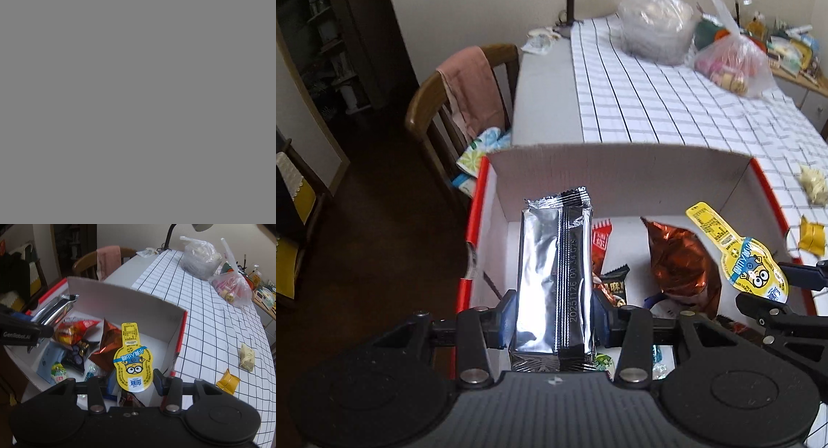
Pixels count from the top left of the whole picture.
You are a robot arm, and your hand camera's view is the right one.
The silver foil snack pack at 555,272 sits 0.140 metres from the camera.
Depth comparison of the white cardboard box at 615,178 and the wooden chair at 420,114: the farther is the wooden chair.
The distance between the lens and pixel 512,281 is 0.279 metres.
